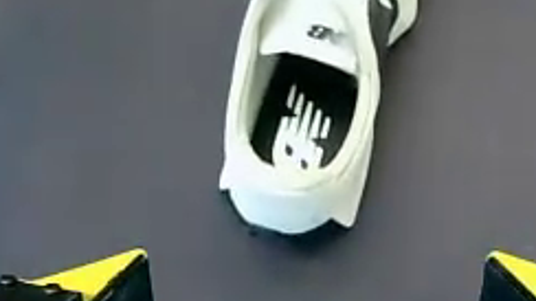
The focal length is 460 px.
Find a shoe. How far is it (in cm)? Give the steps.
Pixel: (321, 47)
Edge pixels: (245, 20), (378, 60)
Span in pixels = √((378 - 245)² + (60 - 20)²) = 139 px
True span ≈ 7.5 cm
Depth = focal length · true span / span in pixels = 460 · 7.5 / 139 = 24.8 cm
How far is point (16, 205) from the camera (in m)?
0.308
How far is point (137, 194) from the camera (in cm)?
31.0
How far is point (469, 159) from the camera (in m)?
0.312
